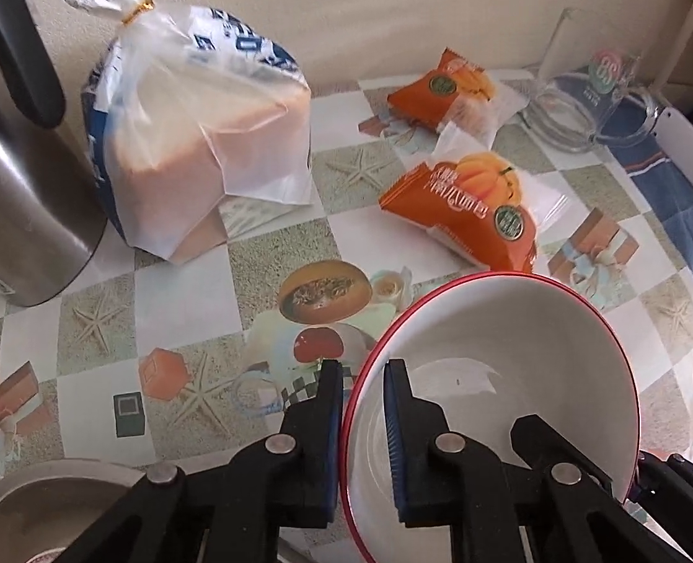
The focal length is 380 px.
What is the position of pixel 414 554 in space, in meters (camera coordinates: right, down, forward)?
(0.021, 0.090, 0.100)

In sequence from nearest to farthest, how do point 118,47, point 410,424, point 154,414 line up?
point 410,424 → point 118,47 → point 154,414

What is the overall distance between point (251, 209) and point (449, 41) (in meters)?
0.266

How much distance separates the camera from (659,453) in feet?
0.549

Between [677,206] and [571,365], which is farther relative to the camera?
[677,206]

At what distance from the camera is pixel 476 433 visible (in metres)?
0.159

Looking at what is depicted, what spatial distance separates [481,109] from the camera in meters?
0.252

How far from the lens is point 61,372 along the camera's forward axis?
0.187 metres

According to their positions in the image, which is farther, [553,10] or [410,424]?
[553,10]

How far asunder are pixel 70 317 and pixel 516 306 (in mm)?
260

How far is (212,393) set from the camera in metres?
0.189

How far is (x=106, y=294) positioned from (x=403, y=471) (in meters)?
0.222

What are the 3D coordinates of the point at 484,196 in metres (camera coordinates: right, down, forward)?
(0.079, -0.048, 0.203)

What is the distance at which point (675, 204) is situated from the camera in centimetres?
26.3

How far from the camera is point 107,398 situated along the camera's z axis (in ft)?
0.596

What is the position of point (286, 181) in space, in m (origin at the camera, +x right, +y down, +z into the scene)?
(-0.033, -0.055, 0.202)

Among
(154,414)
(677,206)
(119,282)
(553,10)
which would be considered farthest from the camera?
(553,10)

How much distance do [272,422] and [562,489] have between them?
0.152m

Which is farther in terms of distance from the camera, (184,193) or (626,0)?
(626,0)

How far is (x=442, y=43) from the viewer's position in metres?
0.308

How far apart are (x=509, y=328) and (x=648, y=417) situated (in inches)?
6.07

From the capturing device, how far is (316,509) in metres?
0.067

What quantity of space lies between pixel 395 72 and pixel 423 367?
290 mm
